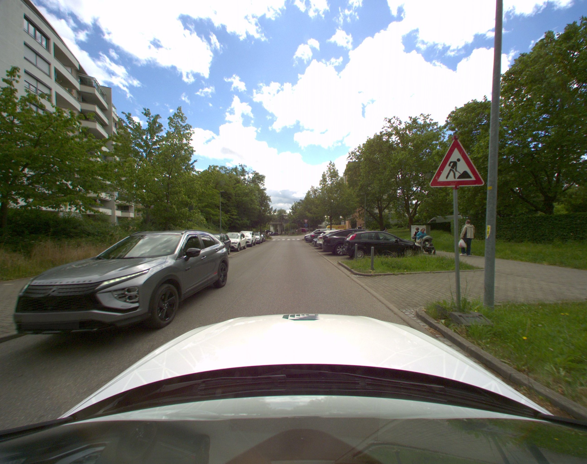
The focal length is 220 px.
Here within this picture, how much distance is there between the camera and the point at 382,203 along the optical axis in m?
41.9

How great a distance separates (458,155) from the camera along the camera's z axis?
3454 millimetres

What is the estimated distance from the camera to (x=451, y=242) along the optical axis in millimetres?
14748

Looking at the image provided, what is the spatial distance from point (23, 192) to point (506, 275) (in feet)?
52.2

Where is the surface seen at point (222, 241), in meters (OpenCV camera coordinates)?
(-2.30, 0.31, 6.67)

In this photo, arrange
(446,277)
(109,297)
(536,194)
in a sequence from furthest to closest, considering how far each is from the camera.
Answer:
(536,194) > (446,277) > (109,297)

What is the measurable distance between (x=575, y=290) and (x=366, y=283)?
434 centimetres

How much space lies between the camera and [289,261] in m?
11.7

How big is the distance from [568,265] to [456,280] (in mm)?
5073

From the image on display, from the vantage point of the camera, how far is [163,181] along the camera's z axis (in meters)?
9.08

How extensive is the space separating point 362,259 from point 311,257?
12.7ft

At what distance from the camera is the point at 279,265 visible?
10.1m

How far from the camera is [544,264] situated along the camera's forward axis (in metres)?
8.09

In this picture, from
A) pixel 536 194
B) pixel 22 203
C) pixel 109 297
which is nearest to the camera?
pixel 109 297

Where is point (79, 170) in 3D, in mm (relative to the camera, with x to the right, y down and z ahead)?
(-8837, -2394, 8898)

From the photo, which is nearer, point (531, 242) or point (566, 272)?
point (566, 272)

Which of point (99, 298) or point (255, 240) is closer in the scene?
point (99, 298)

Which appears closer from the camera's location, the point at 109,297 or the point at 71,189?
the point at 109,297

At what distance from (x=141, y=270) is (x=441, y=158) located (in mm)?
5108

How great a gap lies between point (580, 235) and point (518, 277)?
9.38m

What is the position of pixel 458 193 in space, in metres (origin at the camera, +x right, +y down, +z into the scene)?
(12.45, -2.86, 17.01)

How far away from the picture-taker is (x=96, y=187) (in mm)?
8651

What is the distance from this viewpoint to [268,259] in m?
12.6
